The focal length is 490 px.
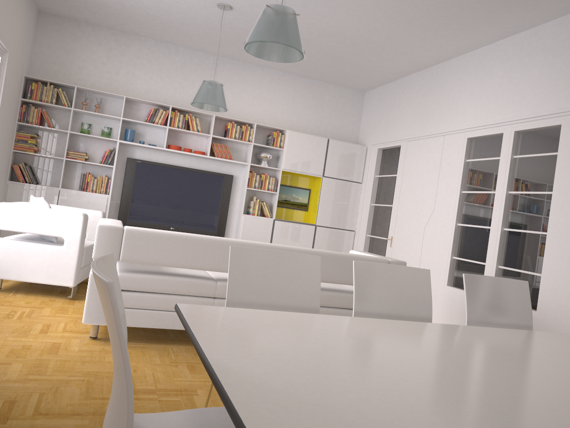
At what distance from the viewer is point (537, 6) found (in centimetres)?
487

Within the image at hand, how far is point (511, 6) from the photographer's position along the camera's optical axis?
496 centimetres

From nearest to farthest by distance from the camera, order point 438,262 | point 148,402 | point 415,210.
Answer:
1. point 148,402
2. point 438,262
3. point 415,210

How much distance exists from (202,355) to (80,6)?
6749mm

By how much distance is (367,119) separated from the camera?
869 centimetres

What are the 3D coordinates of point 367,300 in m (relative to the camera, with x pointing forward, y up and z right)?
(2.54, -0.50, 0.43)

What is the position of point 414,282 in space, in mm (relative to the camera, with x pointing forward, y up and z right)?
(2678, -426, 702)

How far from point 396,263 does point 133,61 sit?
5.35 meters

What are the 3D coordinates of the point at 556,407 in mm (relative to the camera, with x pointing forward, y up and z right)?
(1269, -523, 698)

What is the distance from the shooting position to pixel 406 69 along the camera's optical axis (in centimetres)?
733

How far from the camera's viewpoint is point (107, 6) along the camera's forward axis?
6.58 meters

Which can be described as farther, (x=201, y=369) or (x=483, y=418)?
(x=201, y=369)

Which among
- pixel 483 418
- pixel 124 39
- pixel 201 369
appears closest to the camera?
pixel 483 418

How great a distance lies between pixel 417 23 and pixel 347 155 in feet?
9.92

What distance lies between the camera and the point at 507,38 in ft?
18.7

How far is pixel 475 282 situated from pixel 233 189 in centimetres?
562

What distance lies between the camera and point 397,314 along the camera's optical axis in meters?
2.60

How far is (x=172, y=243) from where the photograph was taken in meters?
3.72

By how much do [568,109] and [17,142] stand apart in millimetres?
6732

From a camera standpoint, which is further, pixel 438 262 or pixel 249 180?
pixel 249 180

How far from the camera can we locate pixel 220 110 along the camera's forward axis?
20.1ft

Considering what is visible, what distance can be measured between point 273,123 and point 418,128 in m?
2.47

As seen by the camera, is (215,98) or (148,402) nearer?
(148,402)
